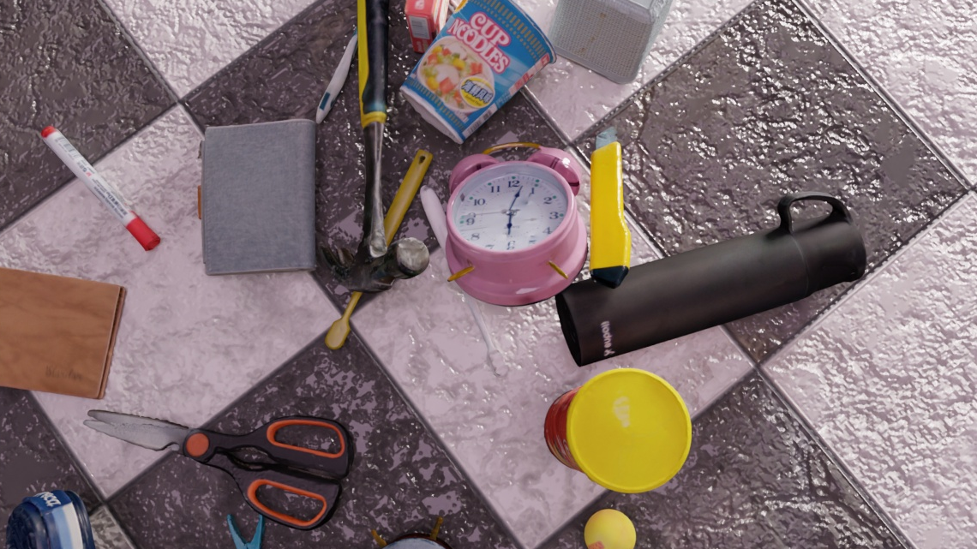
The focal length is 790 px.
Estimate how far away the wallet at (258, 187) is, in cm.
67.5
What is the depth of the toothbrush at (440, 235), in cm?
67.3
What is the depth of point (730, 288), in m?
0.607
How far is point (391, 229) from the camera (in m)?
0.671
